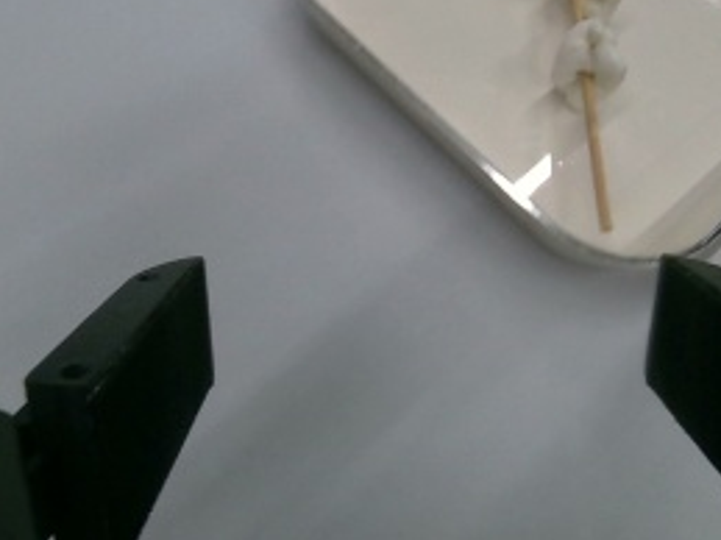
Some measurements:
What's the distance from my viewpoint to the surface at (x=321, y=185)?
17 cm
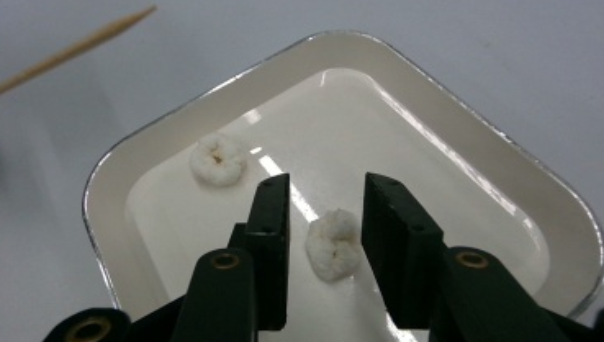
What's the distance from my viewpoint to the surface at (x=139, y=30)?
22 cm
